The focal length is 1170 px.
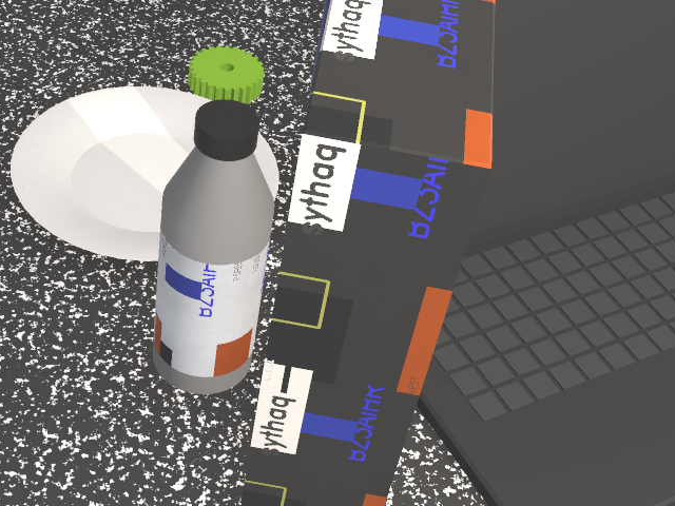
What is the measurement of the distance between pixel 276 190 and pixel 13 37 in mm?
249

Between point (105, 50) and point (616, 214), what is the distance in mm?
382

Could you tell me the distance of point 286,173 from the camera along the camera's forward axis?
787 mm

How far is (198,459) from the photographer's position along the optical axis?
0.61 m

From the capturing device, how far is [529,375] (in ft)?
2.21

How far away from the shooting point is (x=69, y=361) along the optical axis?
0.65 meters

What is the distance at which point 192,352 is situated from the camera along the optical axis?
62.0 centimetres

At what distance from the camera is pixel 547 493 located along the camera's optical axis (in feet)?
2.02

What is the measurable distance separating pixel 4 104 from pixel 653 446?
1.553 ft

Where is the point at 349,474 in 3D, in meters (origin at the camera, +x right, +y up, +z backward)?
(0.004, -0.081, -0.426)

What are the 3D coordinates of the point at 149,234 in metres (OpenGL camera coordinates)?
(-0.115, 0.011, -0.718)

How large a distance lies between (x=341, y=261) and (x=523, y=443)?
320mm

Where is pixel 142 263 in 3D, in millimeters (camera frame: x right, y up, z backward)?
(-118, -6, -708)

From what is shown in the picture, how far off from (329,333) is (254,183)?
7.88 inches

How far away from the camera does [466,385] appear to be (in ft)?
2.17

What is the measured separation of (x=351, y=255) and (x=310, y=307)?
2.7cm

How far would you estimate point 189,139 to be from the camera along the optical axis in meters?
0.79

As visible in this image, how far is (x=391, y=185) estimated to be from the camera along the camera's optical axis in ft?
1.08
